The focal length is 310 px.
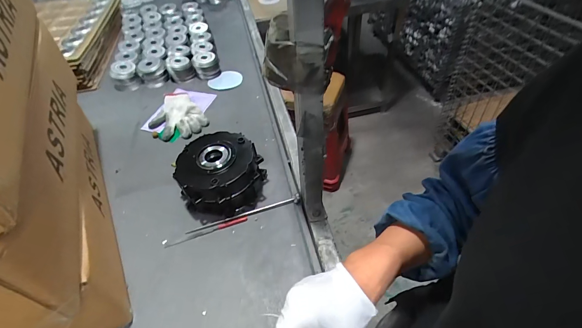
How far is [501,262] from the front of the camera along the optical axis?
0.224 meters

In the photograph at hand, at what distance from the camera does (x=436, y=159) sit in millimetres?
1737

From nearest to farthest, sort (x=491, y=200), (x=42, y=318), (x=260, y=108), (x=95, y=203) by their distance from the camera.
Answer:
1. (x=491, y=200)
2. (x=42, y=318)
3. (x=95, y=203)
4. (x=260, y=108)

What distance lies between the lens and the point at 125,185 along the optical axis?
2.510 ft

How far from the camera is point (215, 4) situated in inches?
54.92

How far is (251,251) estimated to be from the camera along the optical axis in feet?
1.980

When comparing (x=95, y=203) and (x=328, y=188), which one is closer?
(x=95, y=203)

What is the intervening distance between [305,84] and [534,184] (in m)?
0.304

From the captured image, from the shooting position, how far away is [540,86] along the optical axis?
0.787 ft

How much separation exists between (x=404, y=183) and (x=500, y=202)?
4.993 feet

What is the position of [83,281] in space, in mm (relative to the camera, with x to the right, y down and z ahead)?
(-286, 162, 427)

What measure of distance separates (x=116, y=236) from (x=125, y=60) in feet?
2.046

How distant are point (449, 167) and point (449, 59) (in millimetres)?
1968

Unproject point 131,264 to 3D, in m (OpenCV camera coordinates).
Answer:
(-0.312, 0.196, 0.605)

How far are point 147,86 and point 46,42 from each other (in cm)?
39.4

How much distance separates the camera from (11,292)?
1.000 feet

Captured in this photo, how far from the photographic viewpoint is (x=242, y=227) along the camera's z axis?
652 millimetres

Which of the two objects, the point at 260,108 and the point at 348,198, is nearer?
the point at 260,108

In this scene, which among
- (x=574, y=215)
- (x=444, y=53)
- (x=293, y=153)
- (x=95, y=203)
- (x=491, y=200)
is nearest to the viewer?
(x=574, y=215)

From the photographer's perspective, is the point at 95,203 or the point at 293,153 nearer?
the point at 95,203

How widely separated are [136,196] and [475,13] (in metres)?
1.488

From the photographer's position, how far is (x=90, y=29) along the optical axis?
112.0 centimetres

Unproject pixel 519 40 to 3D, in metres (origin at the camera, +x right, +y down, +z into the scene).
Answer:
(1.076, -0.578, 1.455)
